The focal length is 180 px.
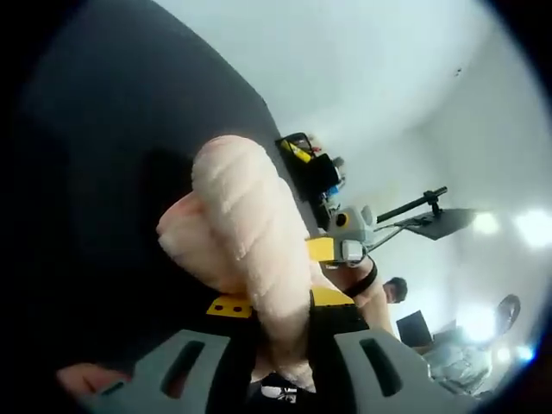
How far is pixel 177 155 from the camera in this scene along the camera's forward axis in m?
0.137

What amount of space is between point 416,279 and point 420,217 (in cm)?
185.1

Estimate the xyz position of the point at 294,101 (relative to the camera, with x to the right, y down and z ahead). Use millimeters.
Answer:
(69, -531, 802)

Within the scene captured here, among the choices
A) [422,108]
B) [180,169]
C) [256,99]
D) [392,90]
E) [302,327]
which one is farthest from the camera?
[422,108]

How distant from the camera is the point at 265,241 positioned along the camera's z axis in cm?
8.1

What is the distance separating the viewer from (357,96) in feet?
2.858

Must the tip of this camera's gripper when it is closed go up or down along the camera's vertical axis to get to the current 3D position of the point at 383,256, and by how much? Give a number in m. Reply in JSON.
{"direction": "down", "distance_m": 0.592}

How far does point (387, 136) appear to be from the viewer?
5.985ft

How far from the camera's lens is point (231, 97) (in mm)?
333

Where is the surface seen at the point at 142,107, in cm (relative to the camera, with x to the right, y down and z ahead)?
(-11.9, -8.6, 10.5)

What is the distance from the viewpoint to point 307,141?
0.640 m

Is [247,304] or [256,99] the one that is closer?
[247,304]

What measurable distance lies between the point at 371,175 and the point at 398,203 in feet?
1.700

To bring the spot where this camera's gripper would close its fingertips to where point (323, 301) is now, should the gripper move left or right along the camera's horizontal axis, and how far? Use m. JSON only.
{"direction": "right", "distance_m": 0.025}

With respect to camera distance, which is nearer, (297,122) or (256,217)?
(256,217)

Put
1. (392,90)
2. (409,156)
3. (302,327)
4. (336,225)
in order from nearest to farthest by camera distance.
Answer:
1. (302,327)
2. (336,225)
3. (392,90)
4. (409,156)

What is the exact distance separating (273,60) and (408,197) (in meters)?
2.221

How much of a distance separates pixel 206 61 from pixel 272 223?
1.349 ft

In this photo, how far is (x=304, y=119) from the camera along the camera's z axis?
3.305 ft

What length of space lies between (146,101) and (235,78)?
0.431 m

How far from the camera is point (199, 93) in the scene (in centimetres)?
21.1

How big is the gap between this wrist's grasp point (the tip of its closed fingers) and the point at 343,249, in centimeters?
13.0

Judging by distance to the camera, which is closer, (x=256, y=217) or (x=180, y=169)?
(x=256, y=217)

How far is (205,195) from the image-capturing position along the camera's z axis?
0.082 m

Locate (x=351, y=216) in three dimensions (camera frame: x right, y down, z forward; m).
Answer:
(0.112, 0.014, 0.274)

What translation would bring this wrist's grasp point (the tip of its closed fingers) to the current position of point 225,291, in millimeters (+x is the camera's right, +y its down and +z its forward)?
(-27, -5, -36)

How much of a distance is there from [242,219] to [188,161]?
10.9 cm
